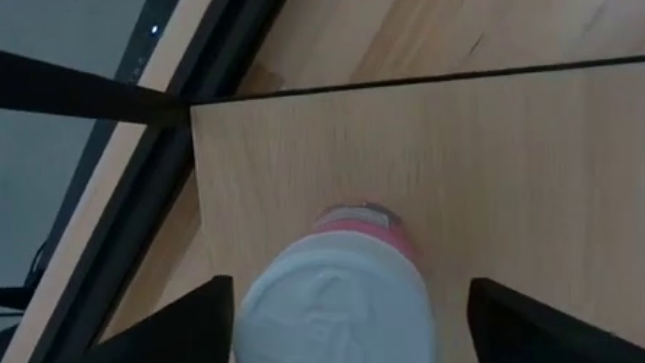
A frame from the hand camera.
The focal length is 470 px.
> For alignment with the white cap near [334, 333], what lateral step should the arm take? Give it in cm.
Left: 0.7 cm
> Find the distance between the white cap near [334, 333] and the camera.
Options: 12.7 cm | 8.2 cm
8.2 cm
